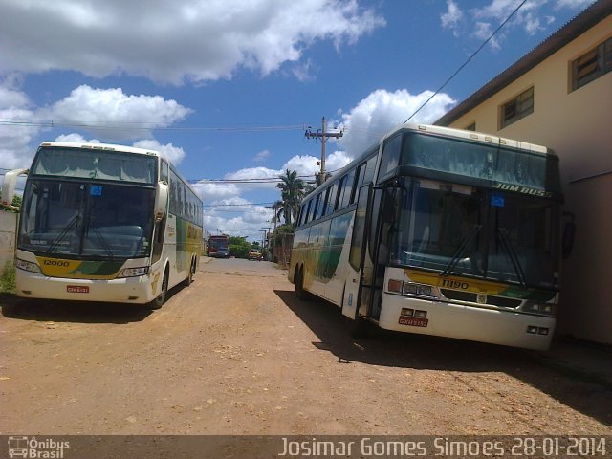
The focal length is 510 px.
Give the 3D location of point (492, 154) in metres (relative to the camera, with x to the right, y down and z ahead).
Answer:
(2.92, -1.17, 7.98)

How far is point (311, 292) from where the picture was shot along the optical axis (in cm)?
1336

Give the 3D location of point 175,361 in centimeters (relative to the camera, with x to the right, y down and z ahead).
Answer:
(-173, 176, 679)

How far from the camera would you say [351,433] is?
4.50m

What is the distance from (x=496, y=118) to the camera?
42.8 feet

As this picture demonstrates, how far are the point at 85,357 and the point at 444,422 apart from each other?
4724 millimetres

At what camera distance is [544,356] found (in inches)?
324

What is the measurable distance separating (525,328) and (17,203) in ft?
88.0

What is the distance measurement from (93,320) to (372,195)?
18.8ft

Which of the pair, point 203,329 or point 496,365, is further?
point 203,329

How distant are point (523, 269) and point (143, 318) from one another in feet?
23.2

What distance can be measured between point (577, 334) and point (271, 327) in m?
5.66

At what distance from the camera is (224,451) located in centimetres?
399

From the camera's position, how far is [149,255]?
999 cm

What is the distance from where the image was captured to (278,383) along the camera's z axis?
5.97m

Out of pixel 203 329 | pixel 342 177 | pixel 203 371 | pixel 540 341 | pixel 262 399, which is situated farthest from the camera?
pixel 342 177

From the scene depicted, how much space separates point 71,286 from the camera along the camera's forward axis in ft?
30.9

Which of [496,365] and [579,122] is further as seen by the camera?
[579,122]

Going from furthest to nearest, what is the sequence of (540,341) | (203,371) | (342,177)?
(342,177), (540,341), (203,371)

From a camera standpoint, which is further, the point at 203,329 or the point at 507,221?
the point at 203,329

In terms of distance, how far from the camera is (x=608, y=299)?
8.62 m

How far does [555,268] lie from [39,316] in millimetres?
9054

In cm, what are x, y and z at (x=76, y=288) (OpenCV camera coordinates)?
(-422, 108, 942)
